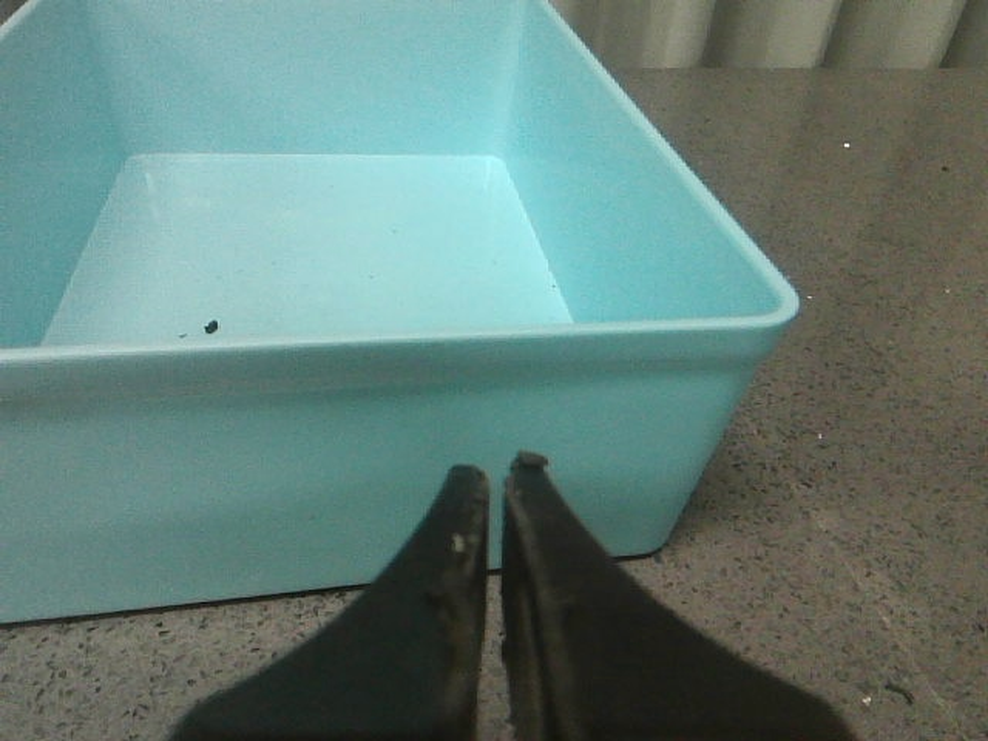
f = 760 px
lateral offset of the box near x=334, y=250 from the gripper fingers? No need to be exact. Roughly 0.07 meters to the left for the box.
How much approach distance remains between the fingertips and the box? No need to be exact. I'd say 0.27 meters.
